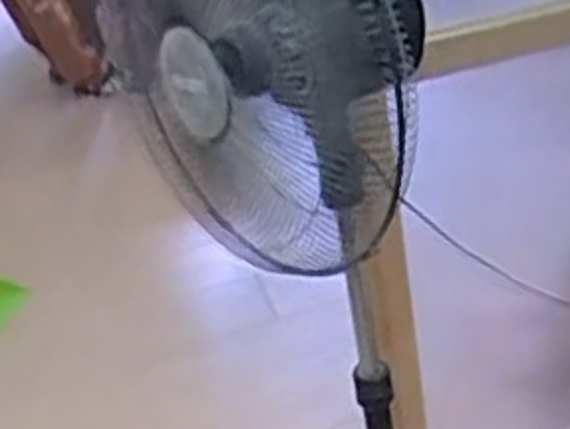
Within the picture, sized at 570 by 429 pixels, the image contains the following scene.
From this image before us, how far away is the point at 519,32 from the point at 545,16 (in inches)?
2.25

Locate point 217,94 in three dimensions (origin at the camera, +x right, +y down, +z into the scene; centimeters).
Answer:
(-5.7, -10.4, 99.0)

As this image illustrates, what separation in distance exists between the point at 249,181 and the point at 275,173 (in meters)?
0.026

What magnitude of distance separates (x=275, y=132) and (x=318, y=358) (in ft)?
3.815

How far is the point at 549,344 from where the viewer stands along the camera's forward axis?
1.876m

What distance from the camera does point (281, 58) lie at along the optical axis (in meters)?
0.980

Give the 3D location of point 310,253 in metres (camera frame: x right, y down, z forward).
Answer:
(0.026, 0.039, 1.113)

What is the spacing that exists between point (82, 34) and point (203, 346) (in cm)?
91.7

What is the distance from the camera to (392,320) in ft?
4.786

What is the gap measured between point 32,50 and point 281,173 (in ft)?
6.394

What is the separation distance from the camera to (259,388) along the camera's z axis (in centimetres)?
225.6

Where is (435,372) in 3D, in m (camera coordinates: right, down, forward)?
(0.275, 0.289, 2.002)

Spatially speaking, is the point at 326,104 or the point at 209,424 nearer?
the point at 326,104

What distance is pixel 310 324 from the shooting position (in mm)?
2075

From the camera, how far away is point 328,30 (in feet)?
3.165

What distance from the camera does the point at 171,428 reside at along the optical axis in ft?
6.495

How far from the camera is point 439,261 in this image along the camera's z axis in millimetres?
1856

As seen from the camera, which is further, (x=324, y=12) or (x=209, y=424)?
(x=209, y=424)

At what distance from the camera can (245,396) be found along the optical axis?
2.268m

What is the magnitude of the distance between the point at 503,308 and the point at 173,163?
2.789 ft
